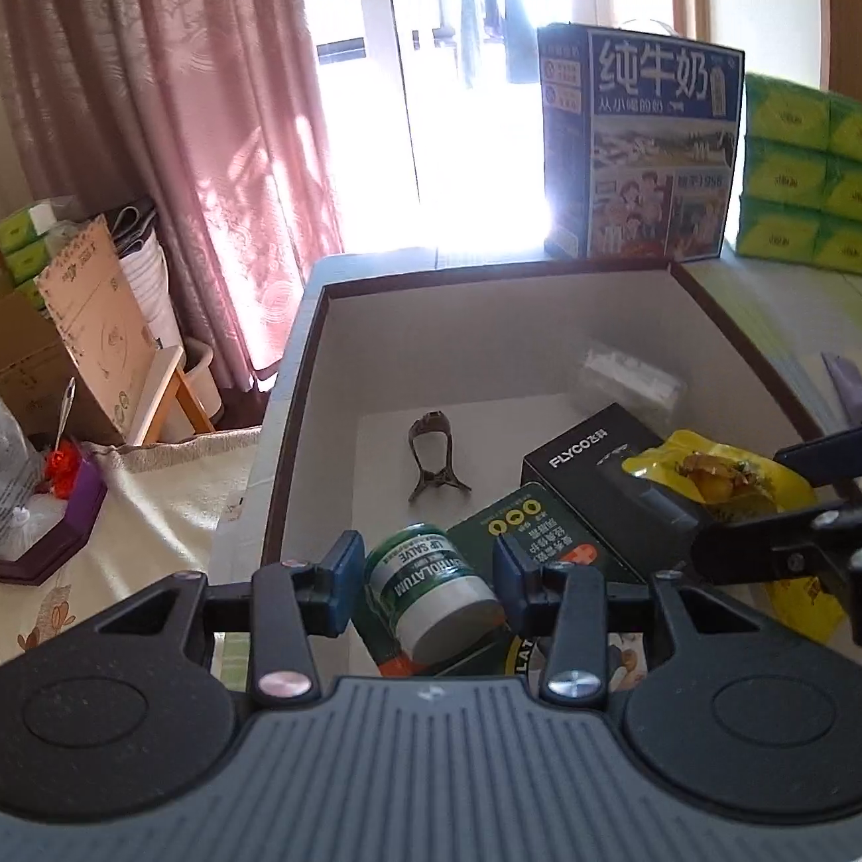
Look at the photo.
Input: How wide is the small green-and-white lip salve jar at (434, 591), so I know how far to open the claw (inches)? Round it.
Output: 1 inch or so.
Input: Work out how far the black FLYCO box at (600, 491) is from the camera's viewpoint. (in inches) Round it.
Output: Estimated at 10 inches.
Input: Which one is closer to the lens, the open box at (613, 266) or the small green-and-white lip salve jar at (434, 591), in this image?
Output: The closer one is the small green-and-white lip salve jar.
